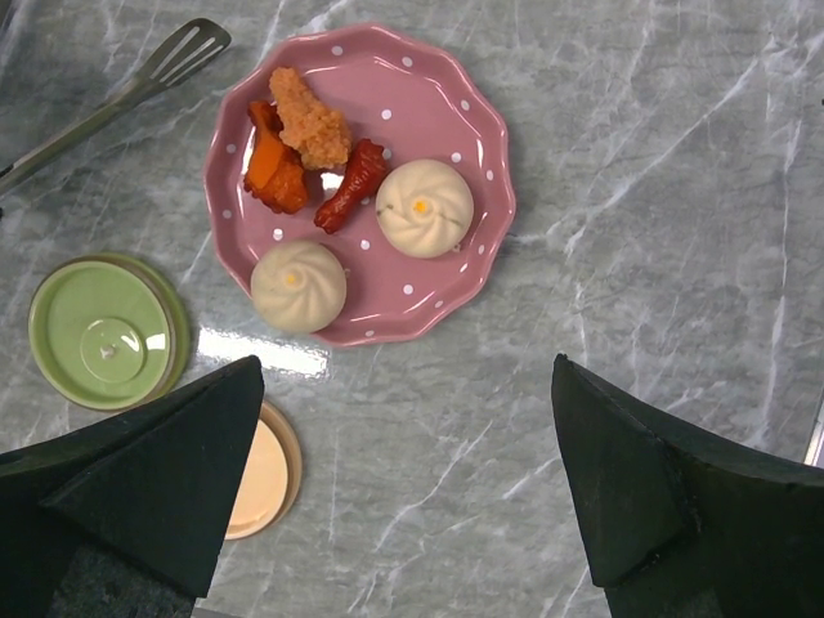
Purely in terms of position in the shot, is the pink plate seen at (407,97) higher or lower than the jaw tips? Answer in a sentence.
The pink plate seen at (407,97) is higher in the shot.
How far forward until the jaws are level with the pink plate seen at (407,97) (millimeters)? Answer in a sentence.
To be level with the pink plate seen at (407,97), the gripper must still advance 223 millimeters.
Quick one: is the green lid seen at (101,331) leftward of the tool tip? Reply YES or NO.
YES
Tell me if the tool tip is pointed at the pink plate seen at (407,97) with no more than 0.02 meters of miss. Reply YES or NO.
NO
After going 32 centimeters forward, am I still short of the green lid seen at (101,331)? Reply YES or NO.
NO
